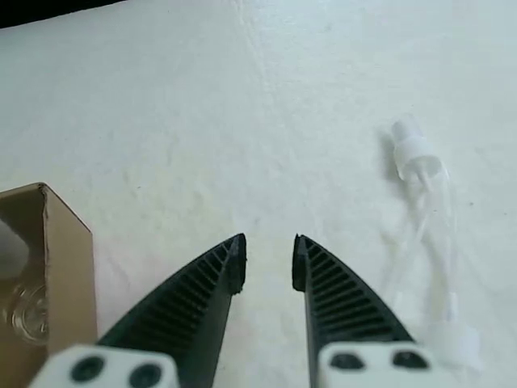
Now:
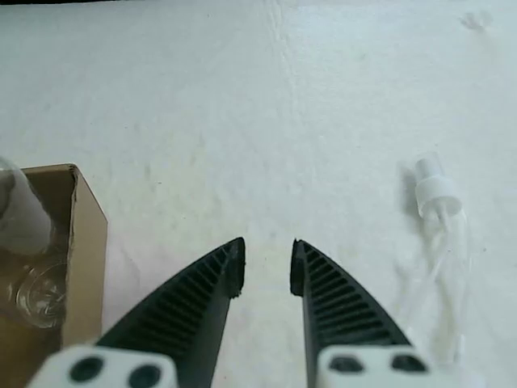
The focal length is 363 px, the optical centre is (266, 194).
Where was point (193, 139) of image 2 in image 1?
[167, 138]
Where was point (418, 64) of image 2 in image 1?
[386, 25]
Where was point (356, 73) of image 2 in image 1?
[324, 45]
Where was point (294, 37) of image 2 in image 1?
[257, 19]
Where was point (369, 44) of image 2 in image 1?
[334, 13]
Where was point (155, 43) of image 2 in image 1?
[119, 48]
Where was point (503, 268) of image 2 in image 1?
[492, 219]
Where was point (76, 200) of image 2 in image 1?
[48, 218]
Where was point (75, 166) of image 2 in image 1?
[44, 184]
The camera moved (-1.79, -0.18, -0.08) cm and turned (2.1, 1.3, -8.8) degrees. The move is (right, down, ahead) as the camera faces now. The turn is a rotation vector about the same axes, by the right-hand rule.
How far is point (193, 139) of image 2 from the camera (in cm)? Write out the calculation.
Match in image 1: (167, 138)
Lens distortion: small
Corrected for the turn = (167, 138) rotated by (-2.1, -1.3, 8.8) degrees = (167, 136)
Parallax in x = 167 - 193 = -26 px
Pixels from centre = 167 - 266 = -99 px
Depth = (focal length * move right - pixels from centre * move ahead) / parallax = (363 * (-1.79) - (-99) * (-0.08)) / (-26) = (-649.77 - 7.92) / (-26) = -657.69 / (-26) = 25.3 cm
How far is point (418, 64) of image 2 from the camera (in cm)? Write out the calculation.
Match in image 1: (386, 25)
Lens distortion: small
Corrected for the turn = (386, 25) rotated by (-2.1, -1.3, 8.8) degrees = (398, 61)
Parallax in x = 398 - 418 = -20 px
Pixels from centre = 398 - 266 = 132 px
Depth = (focal length * move right - pixels from centre * move ahead) / parallax = (363 * (-1.79) - 132 * (-0.08)) / (-20) = (-649.77 - (-10.56)) / (-20) = -639.21 / (-20) = 32.0 cm
